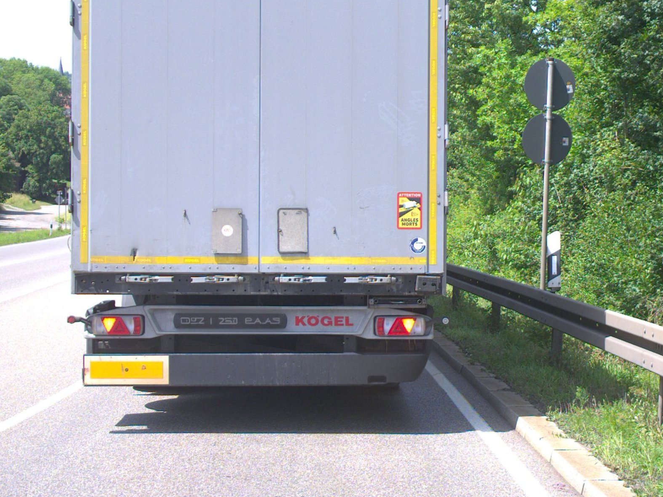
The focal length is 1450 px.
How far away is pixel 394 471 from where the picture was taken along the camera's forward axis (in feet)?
28.6

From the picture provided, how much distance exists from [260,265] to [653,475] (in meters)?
3.11

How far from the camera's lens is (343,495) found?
7.94 metres

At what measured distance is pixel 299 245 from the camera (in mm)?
10031

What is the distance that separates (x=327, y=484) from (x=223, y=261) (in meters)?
2.00

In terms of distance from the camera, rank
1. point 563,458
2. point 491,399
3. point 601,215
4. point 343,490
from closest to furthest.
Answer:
point 343,490
point 563,458
point 491,399
point 601,215

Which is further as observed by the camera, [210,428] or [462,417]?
[462,417]

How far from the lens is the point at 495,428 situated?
34.3 feet

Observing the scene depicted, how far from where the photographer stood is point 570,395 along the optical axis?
1132cm

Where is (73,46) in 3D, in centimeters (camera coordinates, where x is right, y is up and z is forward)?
(-174, 135, 973)

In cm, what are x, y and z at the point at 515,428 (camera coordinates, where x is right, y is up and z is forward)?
(133, -129, 1043)

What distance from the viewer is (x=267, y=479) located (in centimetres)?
921

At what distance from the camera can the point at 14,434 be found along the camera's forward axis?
32.9 ft

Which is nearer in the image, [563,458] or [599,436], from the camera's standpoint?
[563,458]

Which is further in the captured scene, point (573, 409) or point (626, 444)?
point (573, 409)

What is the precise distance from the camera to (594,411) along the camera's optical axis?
34.6ft

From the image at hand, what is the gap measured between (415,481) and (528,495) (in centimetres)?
72

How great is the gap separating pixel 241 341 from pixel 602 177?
1364cm

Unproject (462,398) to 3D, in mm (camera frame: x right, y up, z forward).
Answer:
(1096, -1252, 12101)

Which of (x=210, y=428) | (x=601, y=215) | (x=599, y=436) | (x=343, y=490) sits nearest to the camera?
(x=343, y=490)

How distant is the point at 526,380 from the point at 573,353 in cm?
88

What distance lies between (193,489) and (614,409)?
11.9 feet

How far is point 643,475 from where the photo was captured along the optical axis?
7.85 m
